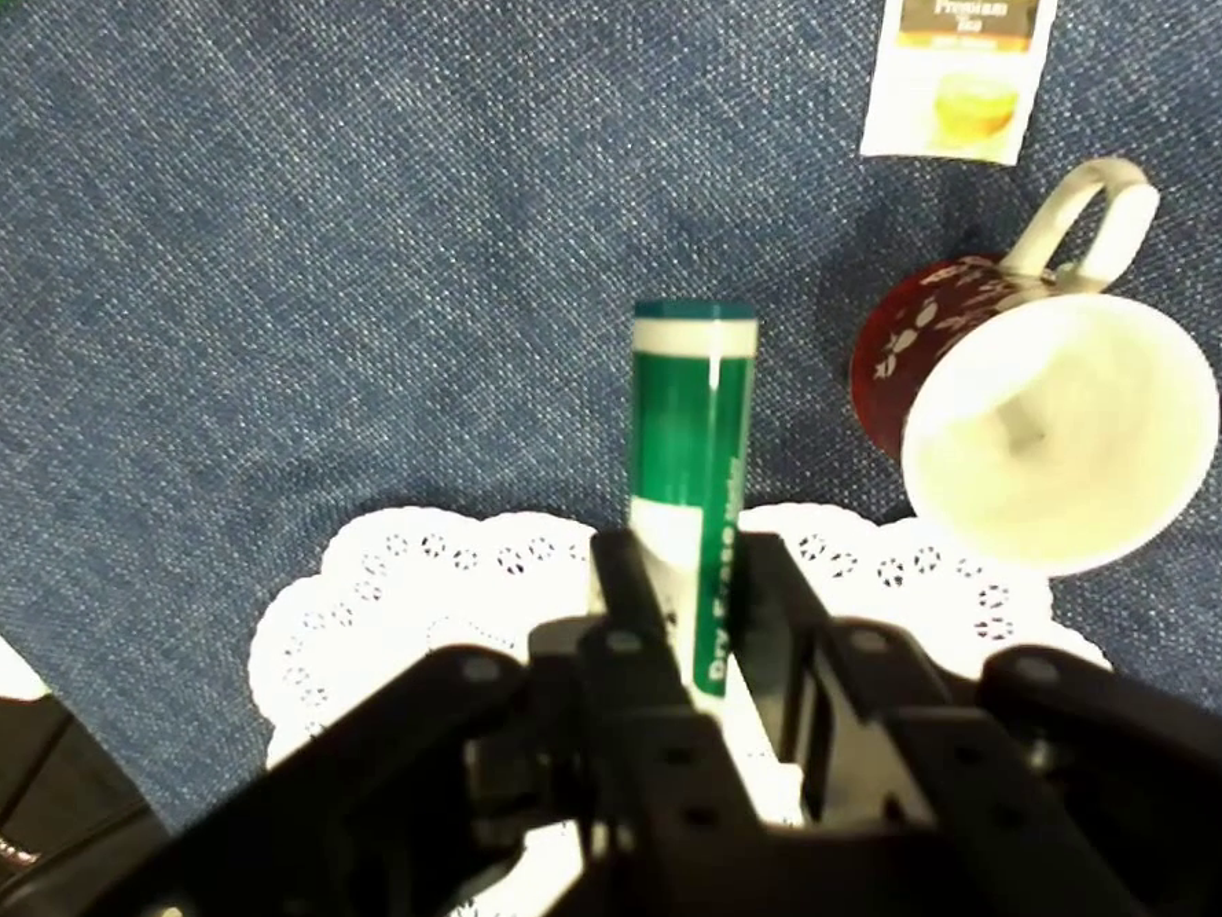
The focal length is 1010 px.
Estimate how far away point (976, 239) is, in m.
0.39
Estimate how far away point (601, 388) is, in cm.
42.4
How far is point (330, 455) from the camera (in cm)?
44.7
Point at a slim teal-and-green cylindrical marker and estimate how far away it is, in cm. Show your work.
Pixel: (696, 334)
Opposite edges: (630, 501), (741, 506)
Span in pixels = √((741 - 630)² + (506 - 501)²) = 111 px
Real span ≈ 1.7 cm
Depth = focal length · real span / span in pixels = 1010 · 1.7 / 111 = 15.5 cm
